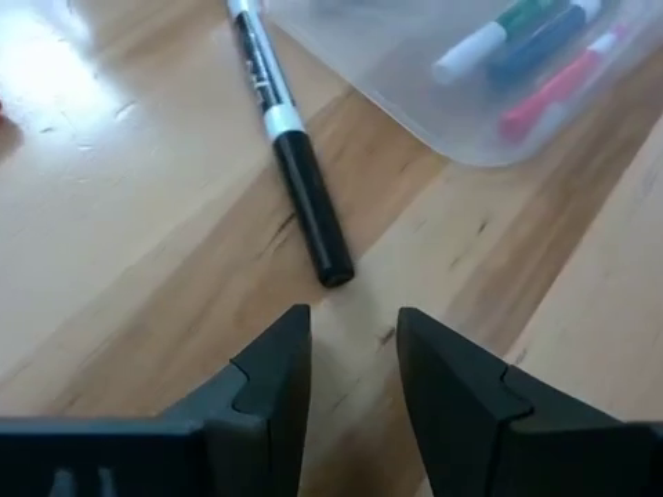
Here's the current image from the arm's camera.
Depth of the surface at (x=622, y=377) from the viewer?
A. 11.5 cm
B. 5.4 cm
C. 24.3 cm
A
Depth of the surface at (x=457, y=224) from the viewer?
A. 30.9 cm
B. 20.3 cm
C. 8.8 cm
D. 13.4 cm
D
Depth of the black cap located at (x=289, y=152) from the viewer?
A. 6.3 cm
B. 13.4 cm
B
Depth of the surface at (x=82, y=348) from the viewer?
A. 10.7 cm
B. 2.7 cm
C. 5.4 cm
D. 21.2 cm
A
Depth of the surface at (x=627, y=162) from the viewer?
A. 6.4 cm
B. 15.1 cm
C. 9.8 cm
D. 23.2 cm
B
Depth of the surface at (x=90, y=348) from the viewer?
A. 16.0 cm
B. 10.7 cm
B
